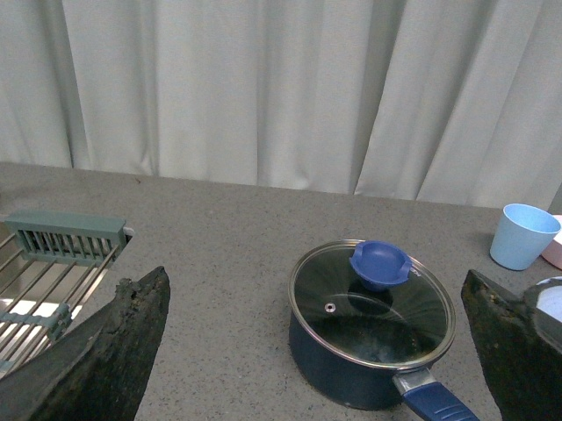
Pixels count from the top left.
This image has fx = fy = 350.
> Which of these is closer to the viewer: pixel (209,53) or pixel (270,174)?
Pixel (209,53)
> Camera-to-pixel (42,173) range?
70.3 cm
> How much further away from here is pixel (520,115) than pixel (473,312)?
50.9 cm
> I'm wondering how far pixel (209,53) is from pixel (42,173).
42.8 cm
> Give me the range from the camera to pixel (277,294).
46.8 cm
